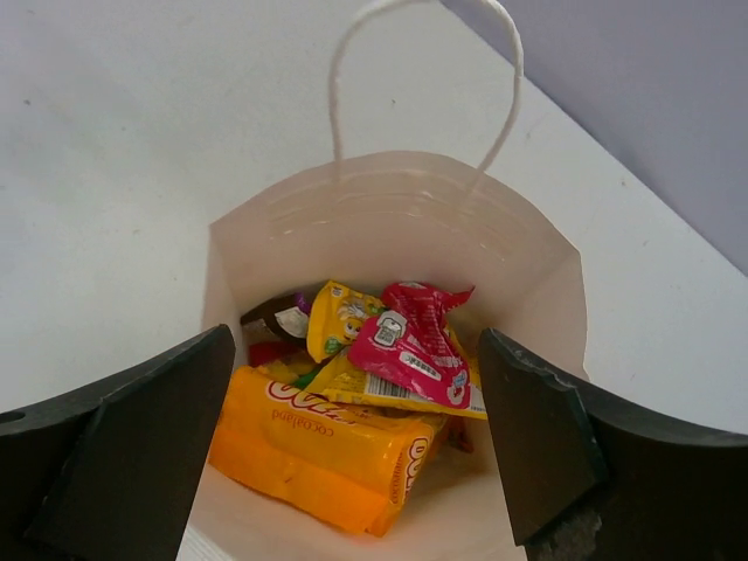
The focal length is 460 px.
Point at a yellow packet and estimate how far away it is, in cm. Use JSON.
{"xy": [344, 464], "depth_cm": 26.6}
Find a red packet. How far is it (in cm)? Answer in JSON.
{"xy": [401, 345], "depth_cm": 31.7}
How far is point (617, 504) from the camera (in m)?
0.067
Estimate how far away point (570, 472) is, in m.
0.082
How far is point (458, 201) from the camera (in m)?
0.254
